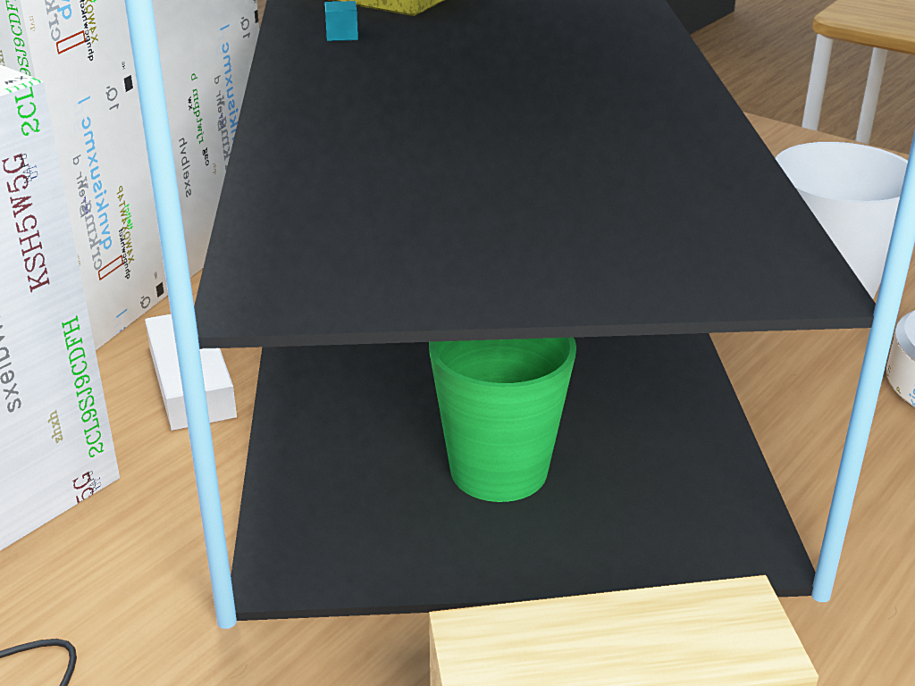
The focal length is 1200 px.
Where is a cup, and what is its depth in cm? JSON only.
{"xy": [501, 416], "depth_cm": 55.3}
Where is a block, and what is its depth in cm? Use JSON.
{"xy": [341, 20], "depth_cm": 72.8}
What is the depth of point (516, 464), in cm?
57.6
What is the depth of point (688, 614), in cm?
44.1
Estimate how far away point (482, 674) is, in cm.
41.6
